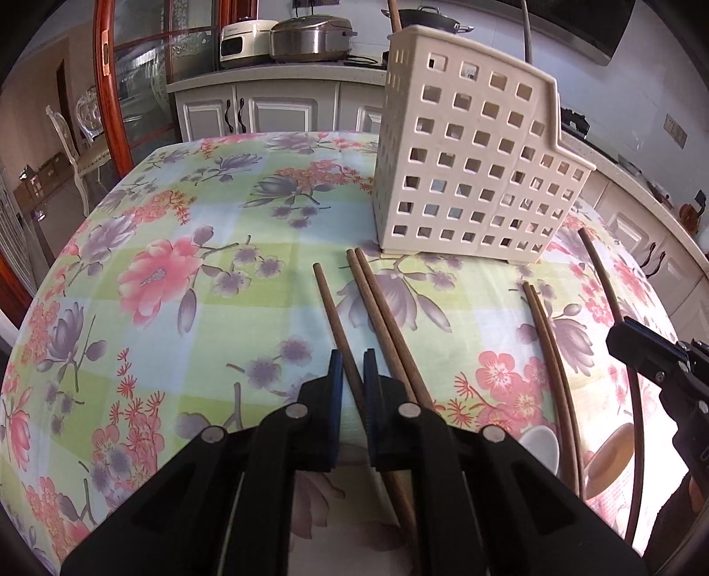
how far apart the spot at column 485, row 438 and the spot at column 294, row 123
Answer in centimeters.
86.3

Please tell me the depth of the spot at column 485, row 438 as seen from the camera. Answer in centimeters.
6.3

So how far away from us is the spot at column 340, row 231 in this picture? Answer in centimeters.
20.6

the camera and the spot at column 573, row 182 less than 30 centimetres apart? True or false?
True

